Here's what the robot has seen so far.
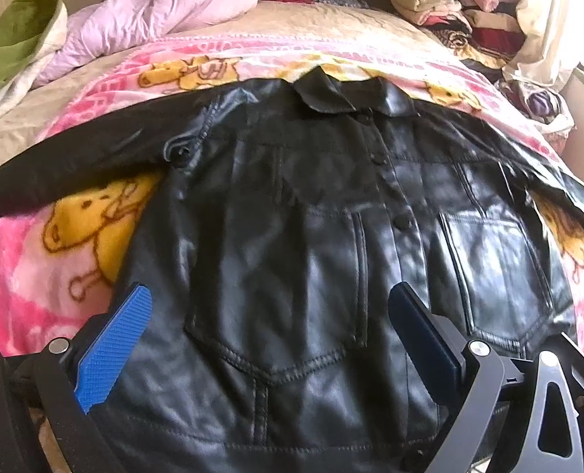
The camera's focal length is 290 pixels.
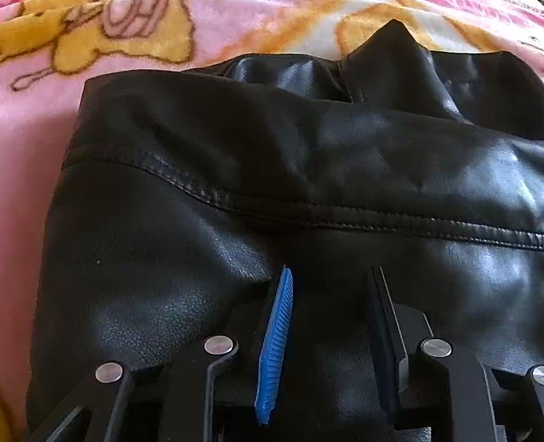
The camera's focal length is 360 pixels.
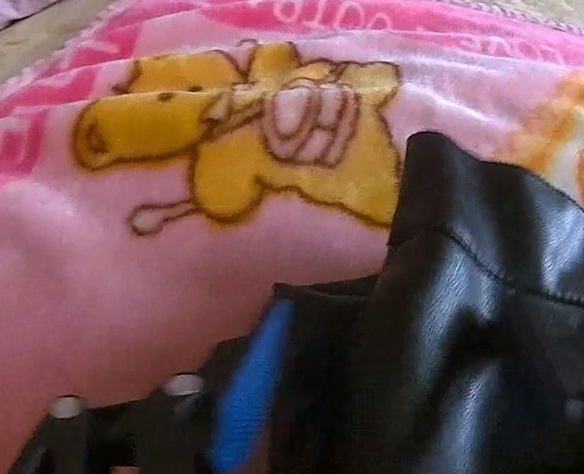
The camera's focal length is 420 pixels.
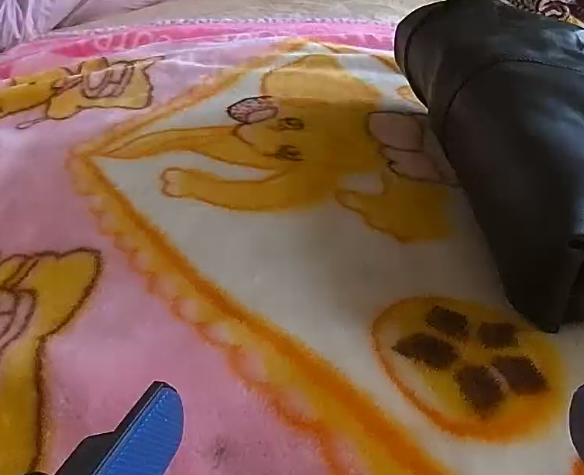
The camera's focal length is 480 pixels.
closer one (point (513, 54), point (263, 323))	point (263, 323)
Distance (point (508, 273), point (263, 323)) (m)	0.122
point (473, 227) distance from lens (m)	0.278
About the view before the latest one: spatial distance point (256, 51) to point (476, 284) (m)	0.254
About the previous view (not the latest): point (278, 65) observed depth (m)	0.284
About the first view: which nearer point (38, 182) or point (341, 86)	point (38, 182)
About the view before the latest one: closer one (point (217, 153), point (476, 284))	point (476, 284)
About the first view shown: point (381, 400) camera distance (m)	0.176
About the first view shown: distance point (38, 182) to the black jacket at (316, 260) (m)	0.323
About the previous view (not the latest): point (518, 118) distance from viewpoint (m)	0.248
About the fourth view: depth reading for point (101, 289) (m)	0.223
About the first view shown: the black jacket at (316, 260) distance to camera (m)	0.225
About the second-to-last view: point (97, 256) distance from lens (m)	0.176
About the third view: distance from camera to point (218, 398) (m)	0.079
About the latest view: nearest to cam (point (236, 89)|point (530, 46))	point (530, 46)
